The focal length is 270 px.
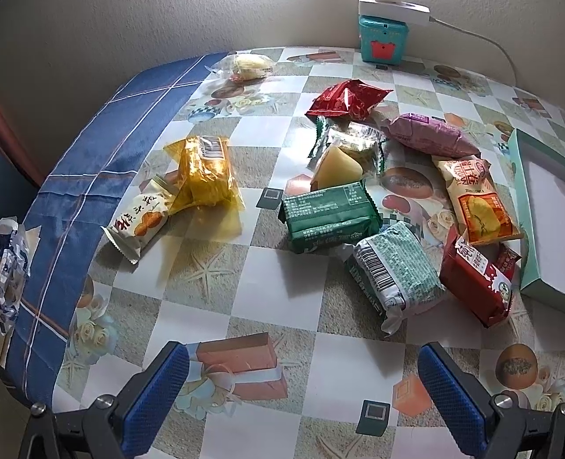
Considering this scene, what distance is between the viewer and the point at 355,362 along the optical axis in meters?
0.164

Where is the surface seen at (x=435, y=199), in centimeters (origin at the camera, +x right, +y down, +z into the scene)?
(14.5, -3.3, 22.8)

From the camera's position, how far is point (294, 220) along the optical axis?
202 millimetres

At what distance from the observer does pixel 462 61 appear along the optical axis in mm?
370

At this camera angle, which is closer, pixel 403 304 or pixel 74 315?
pixel 403 304

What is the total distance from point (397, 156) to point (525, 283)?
180mm

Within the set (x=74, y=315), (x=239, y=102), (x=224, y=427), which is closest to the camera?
(x=224, y=427)

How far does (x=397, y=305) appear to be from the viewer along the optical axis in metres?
0.157

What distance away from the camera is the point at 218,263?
0.220 m

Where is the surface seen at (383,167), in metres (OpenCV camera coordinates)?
(0.095, -0.061, 0.243)

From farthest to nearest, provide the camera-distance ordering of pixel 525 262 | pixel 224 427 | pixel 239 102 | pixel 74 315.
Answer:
pixel 239 102, pixel 74 315, pixel 525 262, pixel 224 427

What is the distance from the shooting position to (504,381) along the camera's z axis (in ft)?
0.431

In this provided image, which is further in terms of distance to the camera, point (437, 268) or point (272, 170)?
point (272, 170)

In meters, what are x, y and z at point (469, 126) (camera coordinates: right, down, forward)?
(0.246, -0.150, 0.284)

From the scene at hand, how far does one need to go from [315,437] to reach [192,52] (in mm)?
693

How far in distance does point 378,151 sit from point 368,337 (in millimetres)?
178

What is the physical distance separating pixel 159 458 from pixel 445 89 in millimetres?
576

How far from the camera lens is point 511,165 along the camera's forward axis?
0.801 feet

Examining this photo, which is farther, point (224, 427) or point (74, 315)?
point (74, 315)

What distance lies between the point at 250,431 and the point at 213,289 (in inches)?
4.41

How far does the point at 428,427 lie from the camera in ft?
0.418

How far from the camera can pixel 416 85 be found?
34.3 centimetres

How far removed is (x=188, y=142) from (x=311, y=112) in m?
0.152
